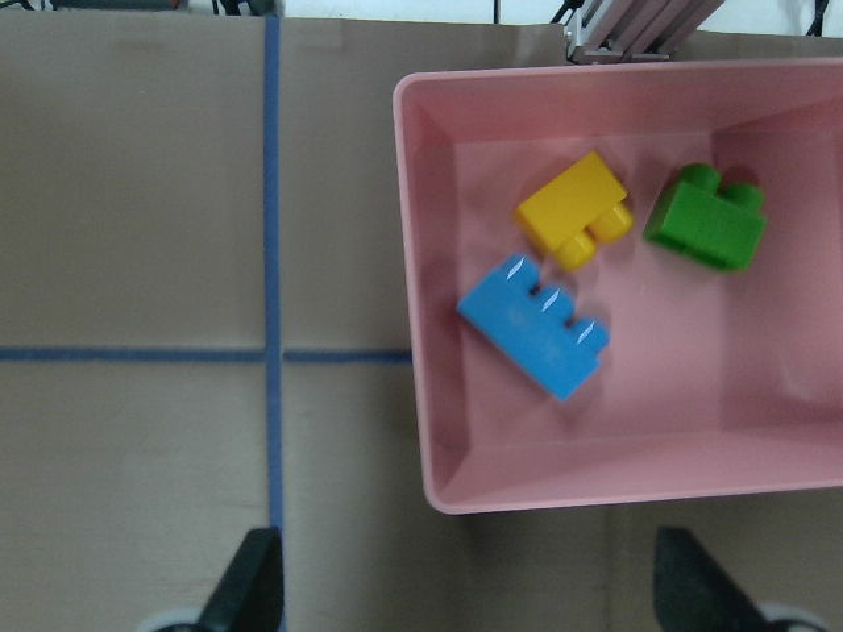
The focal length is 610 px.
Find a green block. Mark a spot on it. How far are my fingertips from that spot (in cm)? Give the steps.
Where the fingertips would meet: pixel (472, 537), depth ≈ 16.0 cm
Green block: pixel (713, 227), depth ≈ 39.8 cm
Ahead = object depth - fingertip depth = 39.8 - 16.0 = 23.8 cm
Right of the fingertips ≈ 17.5 cm
Down from the fingertips ≈ -11.7 cm
Total distance = sqrt(ahead^2 + right^2 + down^2) = sqrt(23.8^2 + 17.5^2 + (-11.7)^2) = 31.8 cm
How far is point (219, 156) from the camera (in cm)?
41.7
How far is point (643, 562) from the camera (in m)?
0.435
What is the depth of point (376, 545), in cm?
42.8
